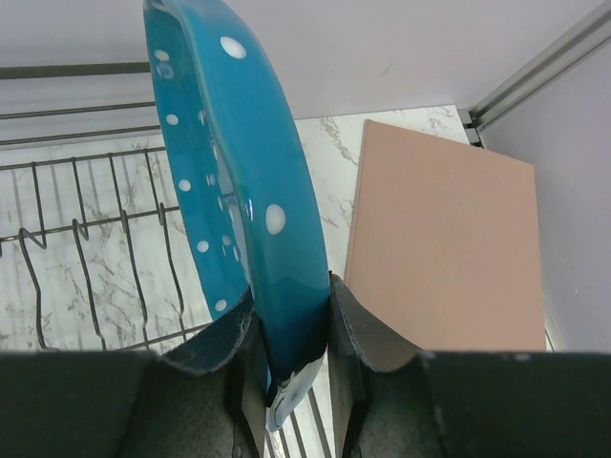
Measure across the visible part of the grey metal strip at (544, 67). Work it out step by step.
Physical span ≈ 3.4 cm
Edge pixels: (536, 56), (553, 79)
Apparent span = sqrt((553 - 536)^2 + (79 - 56)^2) = 29 px
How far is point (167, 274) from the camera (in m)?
0.343
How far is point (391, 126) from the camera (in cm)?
45.9
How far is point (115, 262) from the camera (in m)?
0.334
